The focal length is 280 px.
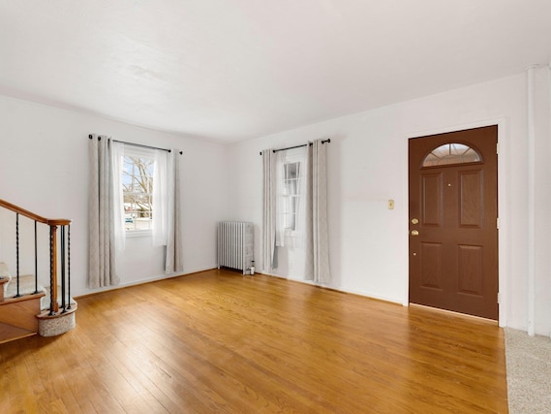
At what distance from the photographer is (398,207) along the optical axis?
381 cm

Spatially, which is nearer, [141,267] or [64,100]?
[64,100]

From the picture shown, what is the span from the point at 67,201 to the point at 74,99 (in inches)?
55.0

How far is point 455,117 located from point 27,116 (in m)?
5.33

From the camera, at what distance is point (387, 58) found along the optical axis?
2671mm

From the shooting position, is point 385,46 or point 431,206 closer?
point 385,46

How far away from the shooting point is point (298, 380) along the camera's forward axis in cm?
213

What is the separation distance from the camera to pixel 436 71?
2940 mm

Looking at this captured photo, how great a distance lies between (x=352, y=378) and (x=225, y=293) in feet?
8.04

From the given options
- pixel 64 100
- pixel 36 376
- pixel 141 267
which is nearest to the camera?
pixel 36 376

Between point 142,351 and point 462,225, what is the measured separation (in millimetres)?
3689

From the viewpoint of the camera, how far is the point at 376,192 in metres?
4.00

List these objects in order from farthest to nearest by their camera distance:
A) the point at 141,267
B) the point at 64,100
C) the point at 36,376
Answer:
the point at 141,267 → the point at 64,100 → the point at 36,376

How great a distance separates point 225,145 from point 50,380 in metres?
4.86

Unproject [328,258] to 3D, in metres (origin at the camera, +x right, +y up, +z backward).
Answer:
(0.82, -0.80, -4.42)

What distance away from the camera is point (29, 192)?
3.53m

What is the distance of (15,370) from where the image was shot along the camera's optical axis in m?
2.18

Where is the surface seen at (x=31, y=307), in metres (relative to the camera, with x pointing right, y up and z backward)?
(-2.49, -1.03, -2.77)

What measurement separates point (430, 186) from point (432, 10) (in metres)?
2.10

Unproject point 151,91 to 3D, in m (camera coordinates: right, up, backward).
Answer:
(-1.46, 1.35, -3.25)

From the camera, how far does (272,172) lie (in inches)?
204

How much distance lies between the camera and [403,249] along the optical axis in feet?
12.4

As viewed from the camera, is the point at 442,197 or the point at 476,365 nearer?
the point at 476,365
